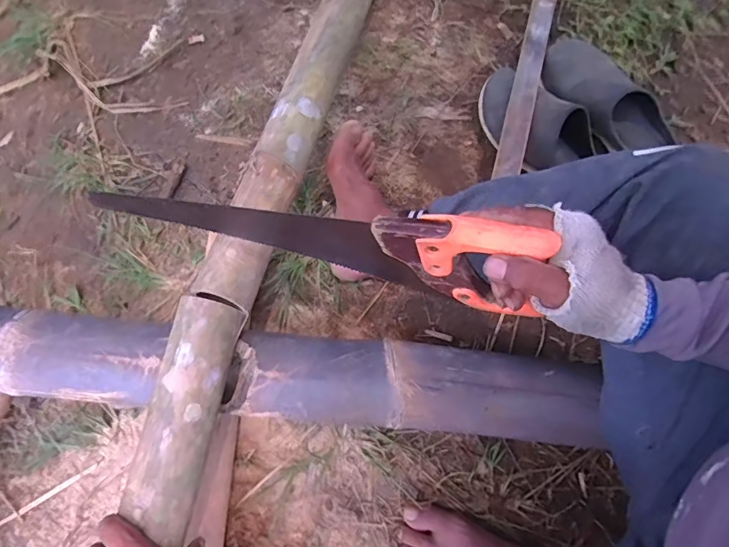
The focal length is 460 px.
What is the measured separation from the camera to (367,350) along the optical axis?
0.515 metres

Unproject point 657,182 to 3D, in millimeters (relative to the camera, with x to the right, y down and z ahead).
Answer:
(282, -88, 438)

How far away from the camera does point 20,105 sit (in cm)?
79.4

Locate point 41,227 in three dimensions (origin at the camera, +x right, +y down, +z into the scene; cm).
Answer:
(-53.7, -7.6, 75.6)

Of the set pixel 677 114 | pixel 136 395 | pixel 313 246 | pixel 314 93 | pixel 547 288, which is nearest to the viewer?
pixel 547 288

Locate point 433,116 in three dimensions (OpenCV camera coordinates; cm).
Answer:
(11.1, -25.4, 73.6)

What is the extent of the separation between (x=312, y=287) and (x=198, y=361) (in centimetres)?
22.9

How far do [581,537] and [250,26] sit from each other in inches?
36.21

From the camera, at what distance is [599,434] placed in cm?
50.9

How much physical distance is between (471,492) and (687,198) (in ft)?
1.351

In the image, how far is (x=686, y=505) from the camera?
1.089 ft

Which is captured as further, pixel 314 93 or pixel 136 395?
pixel 314 93

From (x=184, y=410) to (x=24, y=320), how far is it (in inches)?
8.98

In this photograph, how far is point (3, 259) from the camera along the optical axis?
0.737 meters

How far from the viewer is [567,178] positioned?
1.668 feet

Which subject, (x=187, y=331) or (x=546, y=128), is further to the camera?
(x=546, y=128)

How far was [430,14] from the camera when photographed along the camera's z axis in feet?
2.612

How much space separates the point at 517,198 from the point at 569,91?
0.871 ft

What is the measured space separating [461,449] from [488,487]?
5.5cm

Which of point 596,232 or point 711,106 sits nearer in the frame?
point 596,232

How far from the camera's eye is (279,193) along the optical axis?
1.739ft

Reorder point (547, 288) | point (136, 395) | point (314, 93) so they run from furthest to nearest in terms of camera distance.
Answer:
point (314, 93), point (136, 395), point (547, 288)

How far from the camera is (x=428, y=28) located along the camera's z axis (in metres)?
0.779
